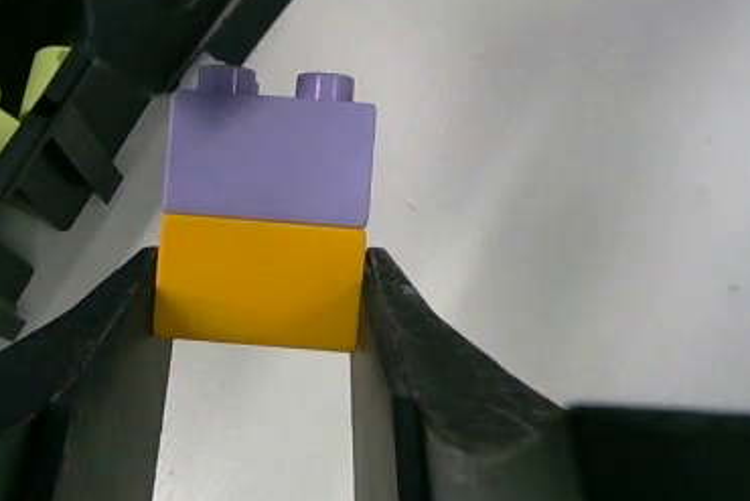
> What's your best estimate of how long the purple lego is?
31 millimeters
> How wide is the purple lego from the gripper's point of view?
19 millimeters
